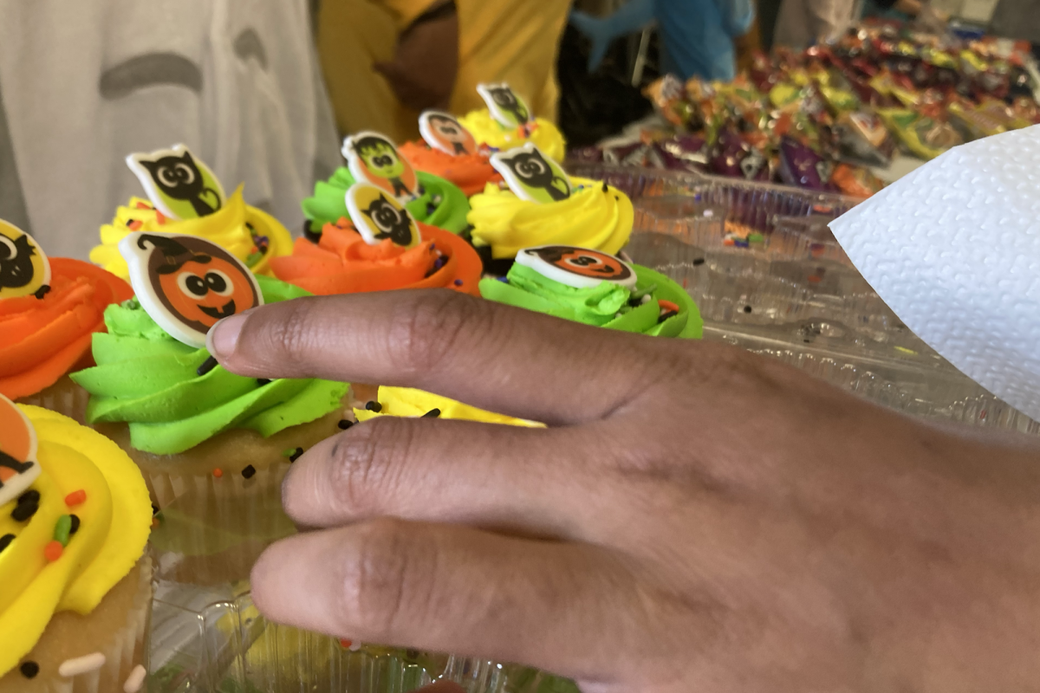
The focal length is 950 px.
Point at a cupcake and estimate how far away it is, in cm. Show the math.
Location: (201, 401)
Endpoints: (154, 236), (248, 569)
Span in pixels = sqrt((248 - 154)**2 + (569 - 236)**2) = 346 px
True span ~ 8.8 cm
Distance = focal length * true span / span in pixels = 950 * 8.8 / 346 = 24.2 cm
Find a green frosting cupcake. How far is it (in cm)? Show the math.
Location: (184, 394)
Endpoints: (74, 373), (340, 402)
Span in pixels = sqrt((340 - 74)**2 + (402 - 373)**2) = 268 px
True span ~ 6.7 cm
Distance = focal length * true span / span in pixels = 950 * 6.7 / 268 = 23.8 cm
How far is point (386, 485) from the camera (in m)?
0.14
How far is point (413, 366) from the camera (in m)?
0.15
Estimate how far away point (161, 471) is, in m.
0.24
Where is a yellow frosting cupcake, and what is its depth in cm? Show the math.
Location: (213, 228)
Endpoints: (100, 232), (288, 232)
Span in pixels = 288 - 100 = 188 px
True span ~ 6.3 cm
Distance = focal length * true span / span in pixels = 950 * 6.3 / 188 = 31.8 cm
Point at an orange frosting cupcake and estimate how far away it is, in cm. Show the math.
Location: (379, 263)
Endpoints: (270, 263), (480, 265)
Span in pixels = sqrt((480 - 270)**2 + (265 - 263)**2) = 210 px
True span ~ 6.8 cm
Distance = focal length * true span / span in pixels = 950 * 6.8 / 210 = 30.8 cm
